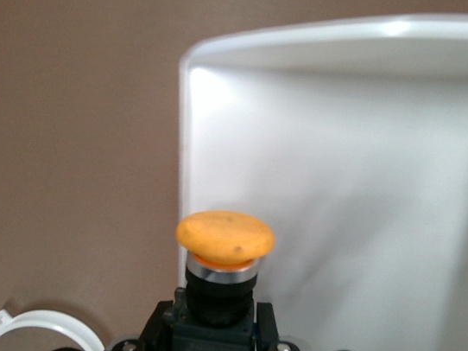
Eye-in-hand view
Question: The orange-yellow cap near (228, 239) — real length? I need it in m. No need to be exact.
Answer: That's around 0.04 m.

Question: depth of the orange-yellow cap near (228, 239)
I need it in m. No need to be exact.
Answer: That's 0.13 m.

